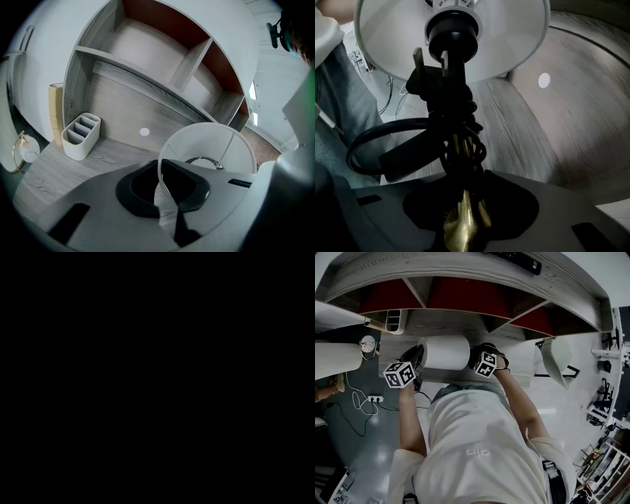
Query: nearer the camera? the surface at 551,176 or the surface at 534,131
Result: surface at 551,176
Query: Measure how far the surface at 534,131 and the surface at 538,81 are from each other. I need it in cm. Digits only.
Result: 16.9
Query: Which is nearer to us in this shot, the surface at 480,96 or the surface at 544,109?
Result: surface at 544,109
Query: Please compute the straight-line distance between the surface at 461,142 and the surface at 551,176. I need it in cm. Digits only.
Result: 25.7
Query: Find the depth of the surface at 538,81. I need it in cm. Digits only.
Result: 25.4
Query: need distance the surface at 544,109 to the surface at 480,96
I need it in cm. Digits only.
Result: 22.2
